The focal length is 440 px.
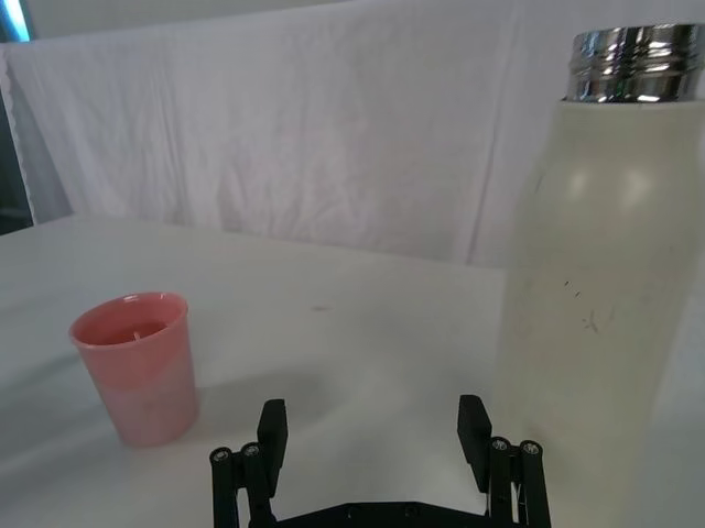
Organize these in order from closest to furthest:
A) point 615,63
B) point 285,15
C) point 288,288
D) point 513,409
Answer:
point 615,63, point 513,409, point 288,288, point 285,15

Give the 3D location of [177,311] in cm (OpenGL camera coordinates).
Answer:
(-11.8, -2.7, -28.6)

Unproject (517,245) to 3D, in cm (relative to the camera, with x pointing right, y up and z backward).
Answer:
(6.3, 1.0, -17.1)

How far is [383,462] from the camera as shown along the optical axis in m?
0.262

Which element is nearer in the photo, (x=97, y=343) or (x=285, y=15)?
(x=97, y=343)

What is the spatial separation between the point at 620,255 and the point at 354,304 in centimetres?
32.4

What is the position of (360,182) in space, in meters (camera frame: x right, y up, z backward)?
(0.006, 0.127, -0.621)

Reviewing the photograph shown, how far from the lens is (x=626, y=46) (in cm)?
13.6

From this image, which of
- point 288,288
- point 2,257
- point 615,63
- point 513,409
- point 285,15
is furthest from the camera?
point 2,257

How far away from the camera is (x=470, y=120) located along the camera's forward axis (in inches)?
20.53

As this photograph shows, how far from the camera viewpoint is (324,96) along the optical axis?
0.596m

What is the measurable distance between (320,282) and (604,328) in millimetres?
373

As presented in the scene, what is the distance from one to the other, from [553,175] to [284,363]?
267mm

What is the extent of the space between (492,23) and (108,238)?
62.3 cm

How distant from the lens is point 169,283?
516mm

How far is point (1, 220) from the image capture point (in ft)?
3.633

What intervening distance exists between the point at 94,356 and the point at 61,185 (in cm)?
87.3

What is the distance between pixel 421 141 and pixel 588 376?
17.64 inches

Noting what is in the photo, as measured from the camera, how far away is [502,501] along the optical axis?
0.443 ft

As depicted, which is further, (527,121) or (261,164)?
(261,164)

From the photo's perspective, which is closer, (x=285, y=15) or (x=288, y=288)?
(x=288, y=288)

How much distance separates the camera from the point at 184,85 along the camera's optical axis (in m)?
0.693

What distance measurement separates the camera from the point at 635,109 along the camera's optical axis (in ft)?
0.441
